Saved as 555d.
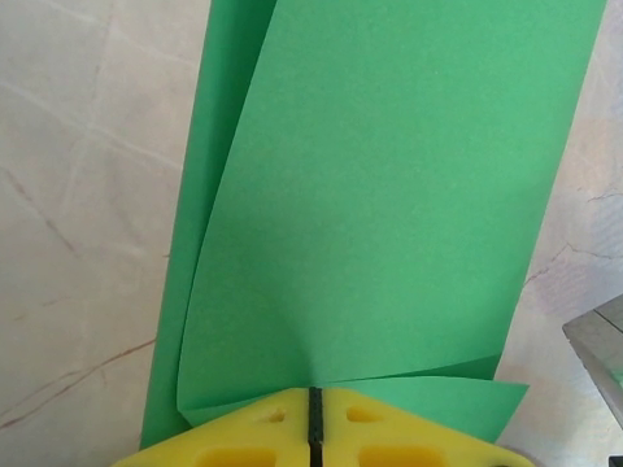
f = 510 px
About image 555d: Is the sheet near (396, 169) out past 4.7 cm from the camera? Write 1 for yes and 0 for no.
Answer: 1
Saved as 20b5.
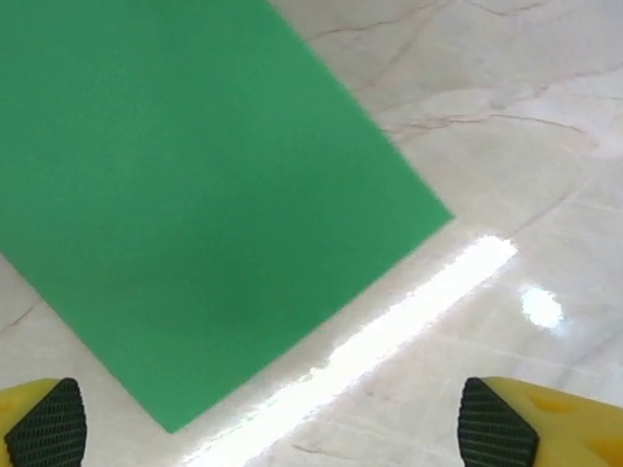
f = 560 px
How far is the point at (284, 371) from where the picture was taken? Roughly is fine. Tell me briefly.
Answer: Close to 16 cm.
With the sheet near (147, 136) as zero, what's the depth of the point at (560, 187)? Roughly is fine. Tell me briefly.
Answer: Estimated 5 cm.
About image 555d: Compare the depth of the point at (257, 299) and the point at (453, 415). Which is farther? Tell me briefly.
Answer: The point at (453, 415) is deeper.
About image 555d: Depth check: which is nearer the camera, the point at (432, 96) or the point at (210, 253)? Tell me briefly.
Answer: I'd say the point at (210, 253).
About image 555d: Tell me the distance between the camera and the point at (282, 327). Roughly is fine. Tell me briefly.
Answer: Approximately 9 cm.
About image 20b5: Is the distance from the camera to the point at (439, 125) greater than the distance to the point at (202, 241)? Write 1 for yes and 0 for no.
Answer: 1
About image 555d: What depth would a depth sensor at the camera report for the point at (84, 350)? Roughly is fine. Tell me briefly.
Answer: It's about 6 cm away.
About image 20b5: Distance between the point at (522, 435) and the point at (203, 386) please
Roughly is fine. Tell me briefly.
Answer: That's roughly 9 cm.
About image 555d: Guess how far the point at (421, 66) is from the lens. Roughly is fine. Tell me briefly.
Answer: Around 9 cm.
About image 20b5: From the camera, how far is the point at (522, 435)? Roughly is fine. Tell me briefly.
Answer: 8 cm from the camera.
